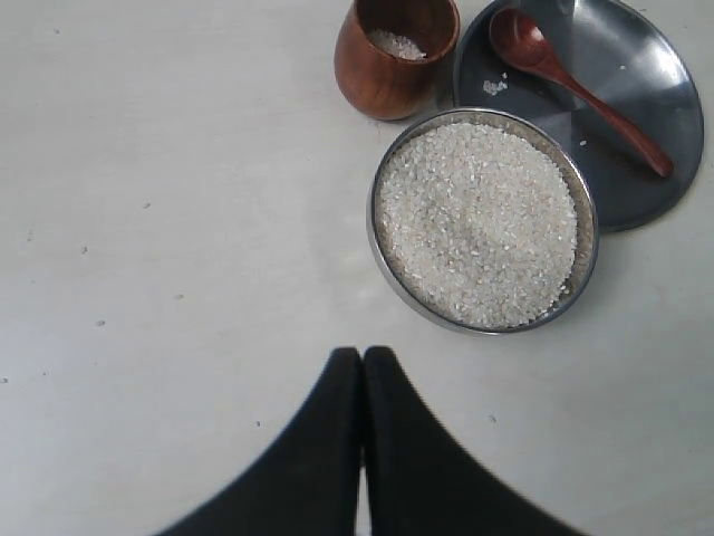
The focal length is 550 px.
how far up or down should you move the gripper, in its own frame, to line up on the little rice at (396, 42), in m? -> Up: 0.068 m.
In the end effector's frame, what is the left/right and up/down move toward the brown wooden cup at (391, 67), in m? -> Right: 0.019 m, then up: 0.055 m.
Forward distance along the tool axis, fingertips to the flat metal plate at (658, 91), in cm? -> About 35.2 cm.
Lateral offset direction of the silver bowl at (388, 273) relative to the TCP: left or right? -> Right.
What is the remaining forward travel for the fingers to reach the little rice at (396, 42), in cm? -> About 30.7 cm.
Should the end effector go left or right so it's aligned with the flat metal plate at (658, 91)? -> Right.
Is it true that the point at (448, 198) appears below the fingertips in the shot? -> No.
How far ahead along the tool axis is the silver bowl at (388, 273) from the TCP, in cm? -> About 17.2 cm.
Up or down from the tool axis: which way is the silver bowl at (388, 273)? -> Down.
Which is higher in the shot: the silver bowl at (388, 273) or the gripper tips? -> The silver bowl at (388, 273).
